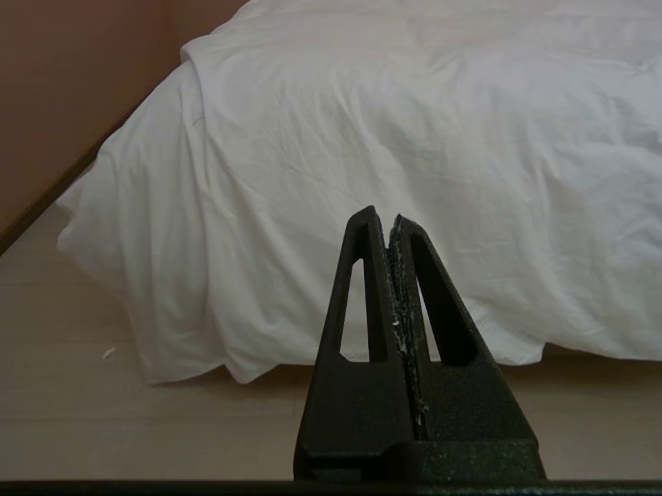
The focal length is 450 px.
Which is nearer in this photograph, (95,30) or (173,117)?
(173,117)

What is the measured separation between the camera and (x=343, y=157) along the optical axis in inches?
24.02

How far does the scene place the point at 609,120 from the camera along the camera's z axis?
0.58 meters

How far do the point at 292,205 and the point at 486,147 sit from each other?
0.27 meters

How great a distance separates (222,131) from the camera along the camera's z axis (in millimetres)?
623

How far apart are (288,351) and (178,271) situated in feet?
0.68

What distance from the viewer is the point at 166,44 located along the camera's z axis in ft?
8.19

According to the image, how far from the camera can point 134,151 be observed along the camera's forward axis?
2.171 feet

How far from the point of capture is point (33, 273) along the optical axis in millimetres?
1237

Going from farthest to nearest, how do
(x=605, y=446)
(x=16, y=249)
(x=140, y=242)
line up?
(x=16, y=249) > (x=605, y=446) > (x=140, y=242)

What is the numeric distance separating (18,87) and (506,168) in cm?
147.1

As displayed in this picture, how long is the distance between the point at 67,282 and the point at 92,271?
528 millimetres

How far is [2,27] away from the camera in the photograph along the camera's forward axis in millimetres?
1337

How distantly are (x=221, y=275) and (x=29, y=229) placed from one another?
1076mm

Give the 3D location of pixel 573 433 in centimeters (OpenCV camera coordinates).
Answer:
(45.9, 35.1, 81.3)

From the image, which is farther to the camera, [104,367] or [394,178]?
[104,367]

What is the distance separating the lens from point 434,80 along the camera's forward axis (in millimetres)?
614

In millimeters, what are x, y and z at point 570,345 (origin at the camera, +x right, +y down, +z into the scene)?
(384, 156, 690)

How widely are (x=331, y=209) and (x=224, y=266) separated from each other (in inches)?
6.98

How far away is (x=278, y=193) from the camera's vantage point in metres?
0.62

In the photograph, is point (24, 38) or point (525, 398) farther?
point (24, 38)

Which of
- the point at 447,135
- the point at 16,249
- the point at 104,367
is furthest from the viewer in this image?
the point at 16,249

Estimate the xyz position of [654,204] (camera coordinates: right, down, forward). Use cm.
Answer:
(44.2, -6.0, 58.2)
